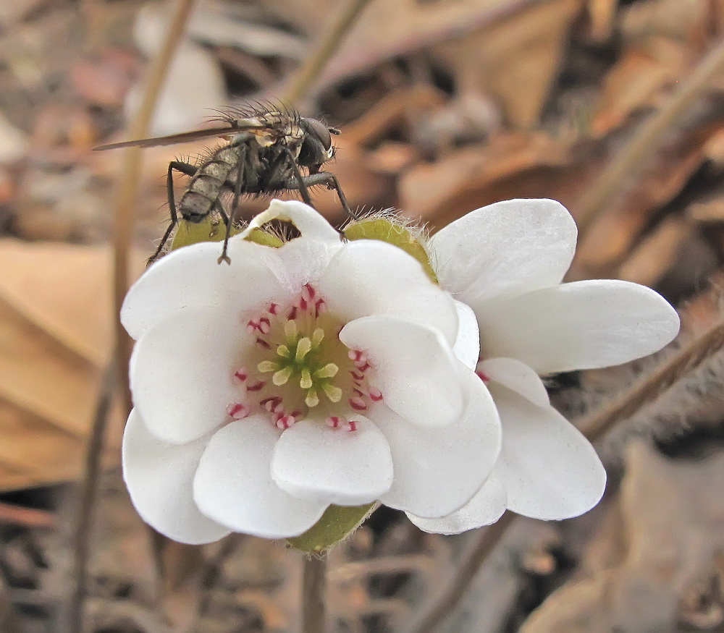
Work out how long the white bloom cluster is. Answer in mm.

18 mm.

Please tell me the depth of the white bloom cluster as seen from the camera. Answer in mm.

38 mm.

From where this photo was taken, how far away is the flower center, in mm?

40 mm.

